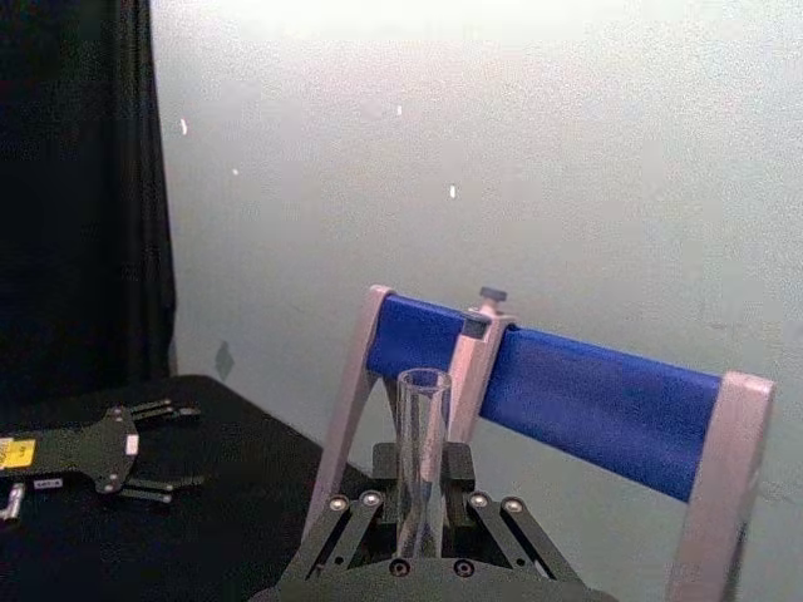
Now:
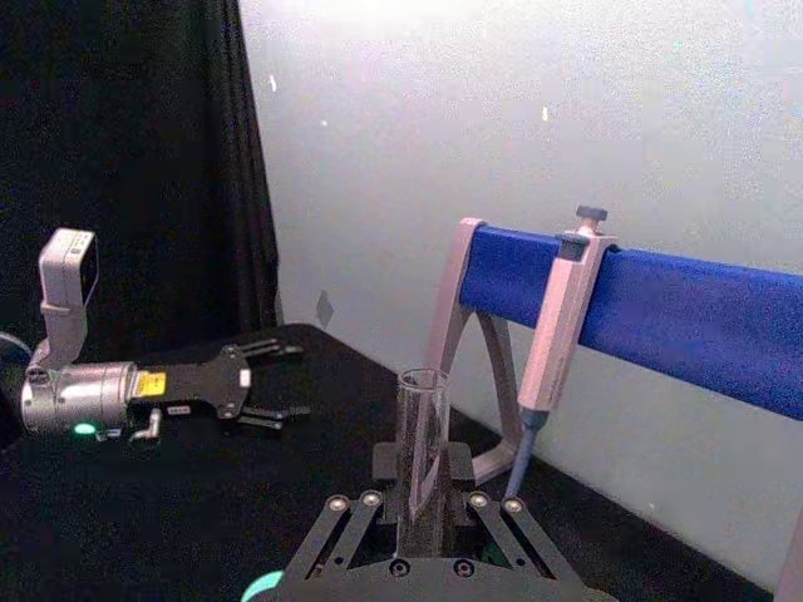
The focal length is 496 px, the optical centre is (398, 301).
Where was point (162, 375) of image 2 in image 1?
[30, 443]
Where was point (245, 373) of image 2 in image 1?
[132, 438]
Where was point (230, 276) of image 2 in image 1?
[119, 322]
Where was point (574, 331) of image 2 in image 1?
[475, 404]
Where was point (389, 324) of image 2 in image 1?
[293, 379]
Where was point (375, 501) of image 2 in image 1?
on the gripper
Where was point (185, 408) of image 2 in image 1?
[56, 481]
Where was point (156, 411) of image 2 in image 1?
[18, 486]
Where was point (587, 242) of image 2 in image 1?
[489, 321]
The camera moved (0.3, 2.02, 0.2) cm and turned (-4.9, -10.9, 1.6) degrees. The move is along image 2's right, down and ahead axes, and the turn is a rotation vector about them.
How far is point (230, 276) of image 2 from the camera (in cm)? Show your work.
Match in image 1: (119, 322)
Lens distortion: small
Without the rotation = (119, 322) rotated by (4.9, 10.9, -1.6) degrees = (233, 285)
Shift in y = 285 − 276 = 9 px, too small to triangulate
Depth by eye ≈ 106.1 cm
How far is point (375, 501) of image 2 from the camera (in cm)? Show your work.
Match in image 1: it moves with the camera, so can't triangulate
Depth by eye ≈ 13.7 cm
